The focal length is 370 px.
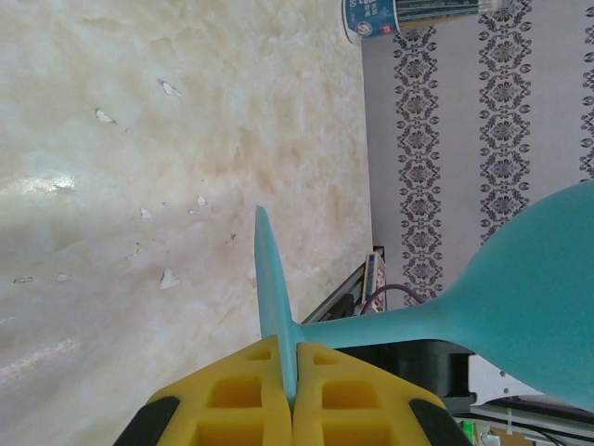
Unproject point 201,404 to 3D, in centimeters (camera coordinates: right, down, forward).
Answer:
(-1.5, 3.1, 6.2)

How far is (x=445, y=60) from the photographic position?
1.955ft

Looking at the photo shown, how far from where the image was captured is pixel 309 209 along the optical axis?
15.87 inches

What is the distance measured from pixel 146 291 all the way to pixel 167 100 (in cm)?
11.3

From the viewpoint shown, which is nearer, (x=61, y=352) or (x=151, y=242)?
(x=61, y=352)

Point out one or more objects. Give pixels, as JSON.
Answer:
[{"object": "teal wine glass", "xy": [506, 306]}]

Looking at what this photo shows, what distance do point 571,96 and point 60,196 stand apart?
25.88 inches

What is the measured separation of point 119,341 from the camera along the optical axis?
7.47 inches

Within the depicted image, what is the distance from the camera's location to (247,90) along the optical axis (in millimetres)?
296

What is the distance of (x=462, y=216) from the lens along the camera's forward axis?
626 millimetres

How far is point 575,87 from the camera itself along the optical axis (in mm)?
526

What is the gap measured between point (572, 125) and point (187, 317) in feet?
1.992

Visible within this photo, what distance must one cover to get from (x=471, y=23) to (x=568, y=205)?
607mm

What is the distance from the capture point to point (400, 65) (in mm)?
628

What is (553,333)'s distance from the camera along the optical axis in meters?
0.090

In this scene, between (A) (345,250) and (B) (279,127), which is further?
(A) (345,250)

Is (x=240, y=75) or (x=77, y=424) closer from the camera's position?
(x=77, y=424)

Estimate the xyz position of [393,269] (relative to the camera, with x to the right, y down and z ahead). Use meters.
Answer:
(0.197, 0.084, 0.697)
